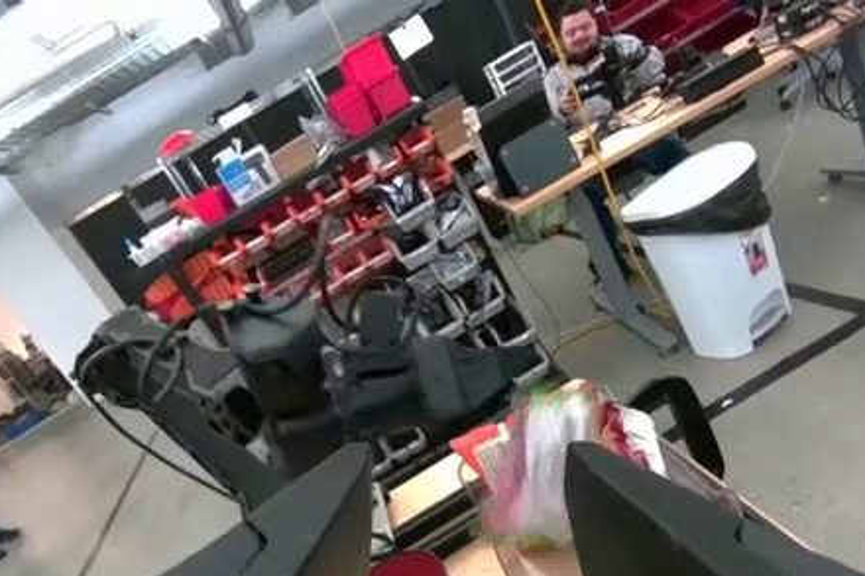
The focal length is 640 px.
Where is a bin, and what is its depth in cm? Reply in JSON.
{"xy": [698, 217], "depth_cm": 186.8}
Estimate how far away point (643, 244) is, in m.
2.071
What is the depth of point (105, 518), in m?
3.756
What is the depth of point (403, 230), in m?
2.151
